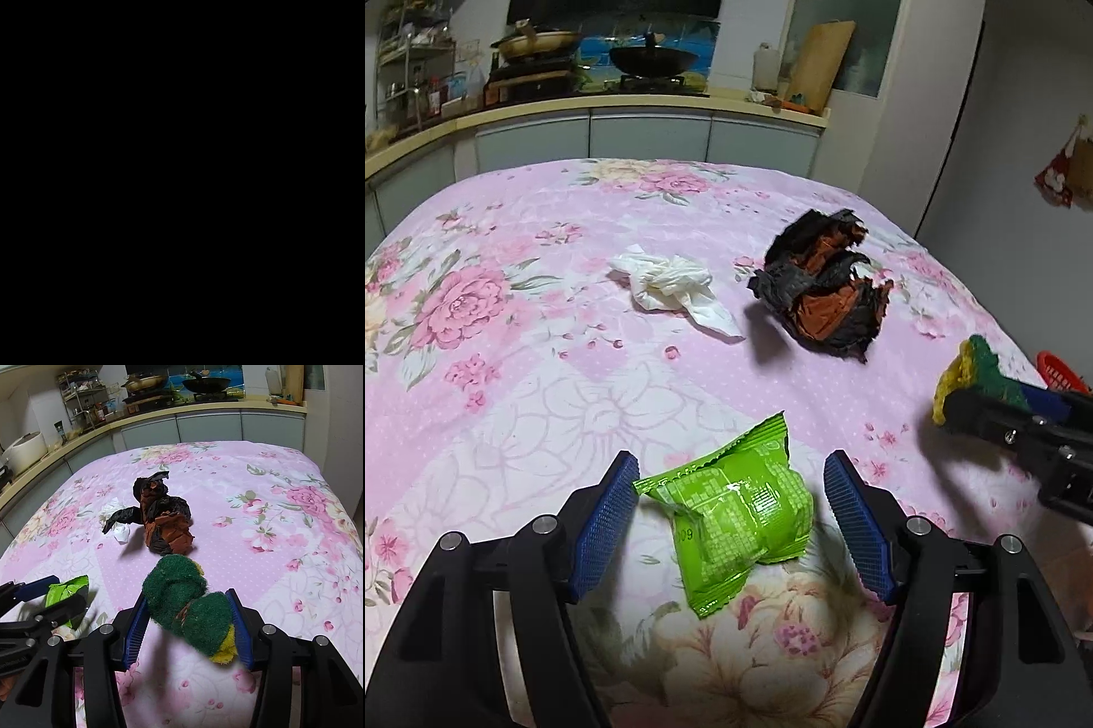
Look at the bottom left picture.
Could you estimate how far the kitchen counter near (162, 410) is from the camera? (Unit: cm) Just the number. 84.5
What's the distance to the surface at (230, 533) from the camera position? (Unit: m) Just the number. 0.194
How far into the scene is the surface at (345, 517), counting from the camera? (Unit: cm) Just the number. 17.5
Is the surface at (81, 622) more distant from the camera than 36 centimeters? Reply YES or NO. NO
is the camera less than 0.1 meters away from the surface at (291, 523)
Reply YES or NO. NO
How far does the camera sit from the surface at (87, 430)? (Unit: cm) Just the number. 101.0
